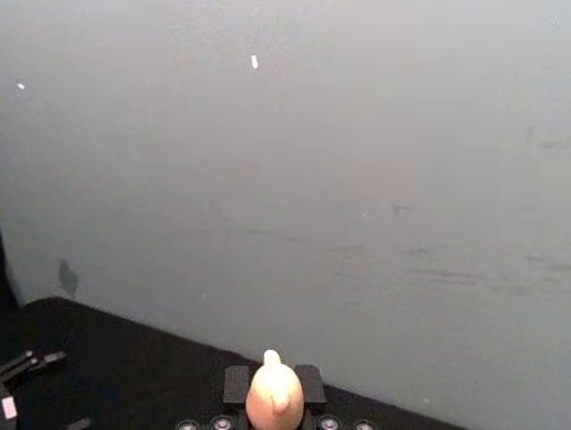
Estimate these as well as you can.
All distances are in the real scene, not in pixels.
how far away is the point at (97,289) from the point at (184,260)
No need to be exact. 0.25 m
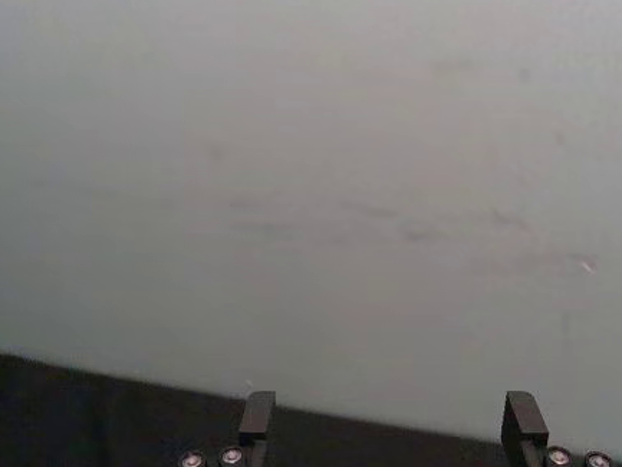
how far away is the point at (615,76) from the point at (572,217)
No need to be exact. 0.09 m
